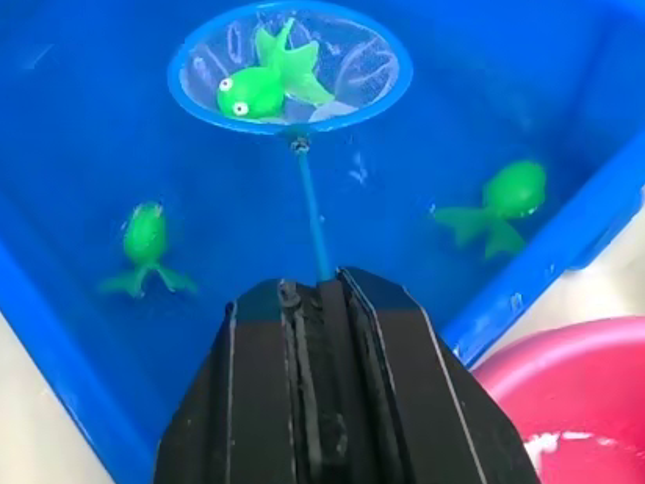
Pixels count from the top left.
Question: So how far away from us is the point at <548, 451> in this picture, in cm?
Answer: 17.6 centimeters.

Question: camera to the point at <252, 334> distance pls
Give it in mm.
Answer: 68 millimeters from the camera.

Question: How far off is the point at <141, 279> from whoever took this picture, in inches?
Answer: It's about 8.1 inches away.

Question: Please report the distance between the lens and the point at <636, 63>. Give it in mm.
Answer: Estimated at 196 millimeters.

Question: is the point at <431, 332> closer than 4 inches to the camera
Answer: yes

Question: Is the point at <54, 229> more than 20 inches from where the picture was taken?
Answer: no

